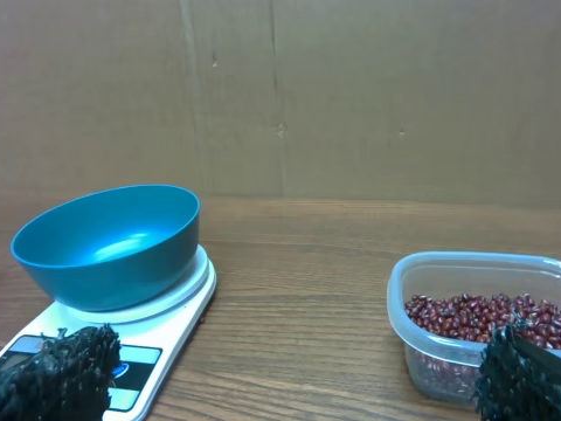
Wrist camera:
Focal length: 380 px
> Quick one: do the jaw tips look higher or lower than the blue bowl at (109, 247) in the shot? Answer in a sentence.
The jaw tips are lower in the shot.
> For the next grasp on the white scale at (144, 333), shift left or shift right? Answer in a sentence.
To bring the tool in line with the white scale at (144, 333), nudge it left.
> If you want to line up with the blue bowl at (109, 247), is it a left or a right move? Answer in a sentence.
With the gripper as reference, the blue bowl at (109, 247) sits to the left.
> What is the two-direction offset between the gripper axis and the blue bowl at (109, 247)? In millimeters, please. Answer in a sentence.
To line the gripper up with the blue bowl at (109, 247) in its own frame, it should move 222 millimeters to the left and 147 millimeters down.
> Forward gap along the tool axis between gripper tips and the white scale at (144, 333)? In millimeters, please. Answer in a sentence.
Along the gripper's pointing direction, the white scale at (144, 333) lies ahead of the fingertips by 186 millimeters.
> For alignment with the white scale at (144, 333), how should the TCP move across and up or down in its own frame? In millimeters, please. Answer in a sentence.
Aligning the claw with the white scale at (144, 333) in gripper coordinates takes 142 millimeters to the left and 169 millimeters down.
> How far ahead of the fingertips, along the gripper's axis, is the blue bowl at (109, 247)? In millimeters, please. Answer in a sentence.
The fingertips would draw level with the blue bowl at (109, 247) after a forward move of 299 millimeters.
